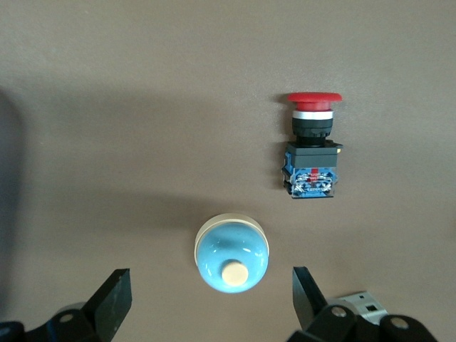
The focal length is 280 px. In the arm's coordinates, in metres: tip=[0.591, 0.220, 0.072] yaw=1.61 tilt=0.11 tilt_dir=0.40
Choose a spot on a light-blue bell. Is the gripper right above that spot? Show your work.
Light-blue bell: pixel (231, 249)
Going straight down, the gripper lands at: (212, 231)
Gap right in the image ~ 0.016 m
Gap up in the image ~ -0.010 m
Image right, in the arm's axes = (cos(yaw), sin(yaw)) = (cos(1.61), sin(1.61)) = (-0.039, 0.999)
Image up, in the arm's axes = (-sin(yaw), cos(yaw)) = (-0.999, -0.039)
Move = gap right * image right + gap up * image up = 0.016 * (-0.039, 0.999) + (-0.010) * (-0.999, -0.039) = (0.009, 0.016) m
New position = tip + move = (0.591, 0.220) + (0.009, 0.016) = (0.600, 0.236) m
Length of the move = sqrt(0.009**2 + 0.016**2) = 0.018 m
Lined up (within 0.02 m)? 0.018 < 0.02, so yes
